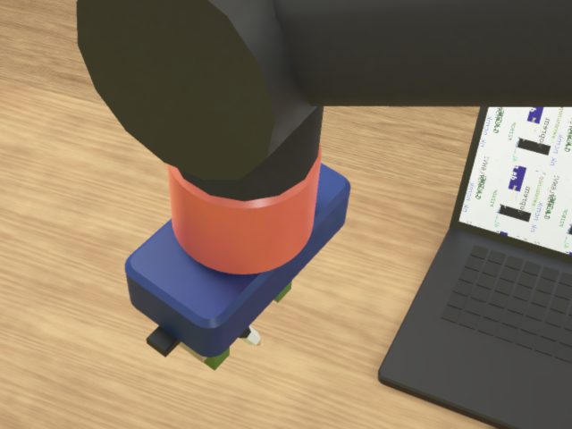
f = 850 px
Q: Does the spot at (x=457, y=141) appear deeper in the image than the spot at (x=322, y=242)? Reply YES or NO.
A: YES
Q: distance camera the spot at (x=346, y=105)
Use centimeters. Use a full sentence.
A: The spot at (x=346, y=105) has a depth from the camera of 29.8 cm.
Q: What's the straight distance from the spot at (x=322, y=242) over to the spot at (x=346, y=105), in centimeters? Reply in plain English.
A: Straight-line distance, the spot at (x=322, y=242) to the spot at (x=346, y=105): 15.8 cm.
Q: what is distance between the spot at (x=373, y=241) and the spot at (x=457, y=141)
Use centimeters. Use a full sentence.
A: The vector from the spot at (x=373, y=241) to the spot at (x=457, y=141) has a length of 140.4 cm.
Q: Is the spot at (x=532, y=4) or is the spot at (x=571, y=146) the farther one from the camera? Use a full sentence.
A: Measured from the camera, the farther of the spot at (x=532, y=4) and the spot at (x=571, y=146) is the spot at (x=571, y=146).
Q: Work out how far the spot at (x=373, y=241) is from the camera's viewpoint. Use centimeters. Use a full sentence.
A: The z-distance from the camera to the spot at (x=373, y=241) is 94.5 cm.
Q: Can you tell how far the spot at (x=541, y=176) is from the camera, in centimeters? Tell me briefly.
A: The spot at (x=541, y=176) is at a depth of 88.7 cm.
